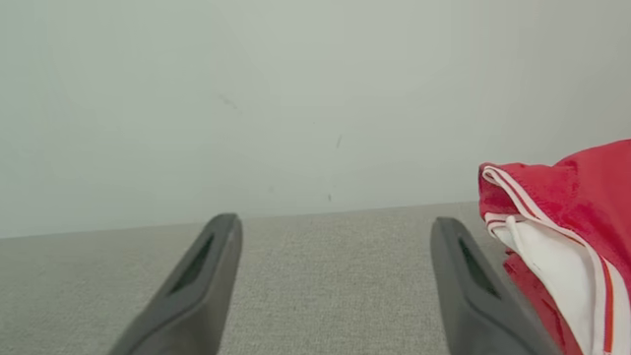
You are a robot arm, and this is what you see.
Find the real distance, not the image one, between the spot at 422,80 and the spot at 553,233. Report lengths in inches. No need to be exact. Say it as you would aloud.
Eighteen inches.
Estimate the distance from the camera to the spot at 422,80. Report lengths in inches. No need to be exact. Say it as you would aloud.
Twenty-seven inches.
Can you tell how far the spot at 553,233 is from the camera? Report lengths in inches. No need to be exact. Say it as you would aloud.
Ten inches.
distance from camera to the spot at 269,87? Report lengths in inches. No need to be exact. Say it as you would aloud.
Twenty-eight inches.
